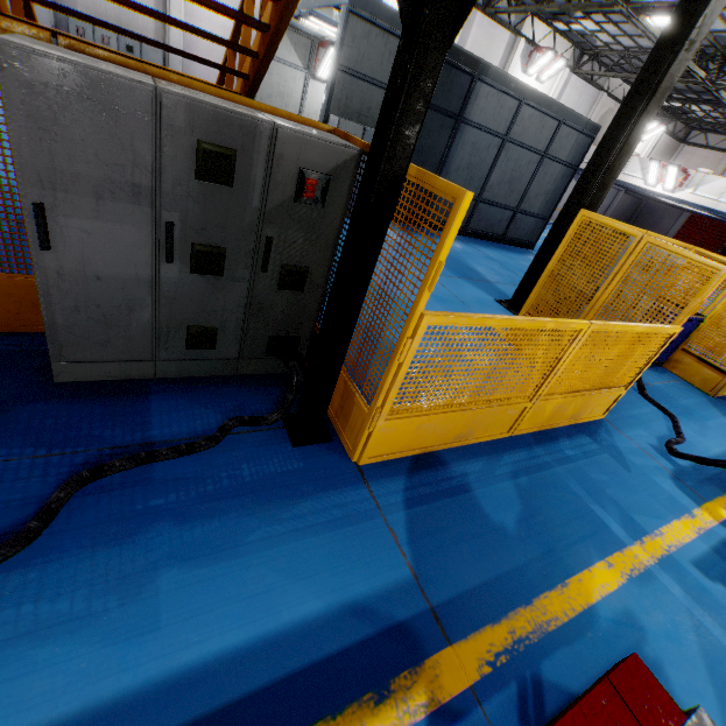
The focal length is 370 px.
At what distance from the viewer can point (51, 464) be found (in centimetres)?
244

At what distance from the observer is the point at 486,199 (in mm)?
12834

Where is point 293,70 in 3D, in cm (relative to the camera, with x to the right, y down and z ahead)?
(-276, -1152, 1453)

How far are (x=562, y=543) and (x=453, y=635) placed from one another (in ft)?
4.68

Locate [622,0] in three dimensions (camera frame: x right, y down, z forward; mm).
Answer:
(8869, -12384, 12609)

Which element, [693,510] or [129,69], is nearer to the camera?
[129,69]

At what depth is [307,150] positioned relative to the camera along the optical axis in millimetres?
2673

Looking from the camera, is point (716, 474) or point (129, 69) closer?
point (129, 69)

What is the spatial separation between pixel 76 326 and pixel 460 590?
11.0ft

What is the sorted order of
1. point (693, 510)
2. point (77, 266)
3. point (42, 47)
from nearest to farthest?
point (42, 47) → point (77, 266) → point (693, 510)

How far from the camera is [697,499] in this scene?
4327 mm

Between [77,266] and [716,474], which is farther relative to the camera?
[716,474]

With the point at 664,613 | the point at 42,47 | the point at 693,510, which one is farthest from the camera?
the point at 693,510

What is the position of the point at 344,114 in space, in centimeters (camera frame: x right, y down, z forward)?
(-47, -626, 932)

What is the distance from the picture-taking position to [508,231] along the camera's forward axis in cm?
1420

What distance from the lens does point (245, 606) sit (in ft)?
6.96

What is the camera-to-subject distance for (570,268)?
18.3ft

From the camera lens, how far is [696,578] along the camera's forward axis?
3329 millimetres

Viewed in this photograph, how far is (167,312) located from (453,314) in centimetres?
223

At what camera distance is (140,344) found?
303 centimetres

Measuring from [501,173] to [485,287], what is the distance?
20.0 ft

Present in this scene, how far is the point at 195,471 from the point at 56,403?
120cm

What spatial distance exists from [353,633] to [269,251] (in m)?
2.69
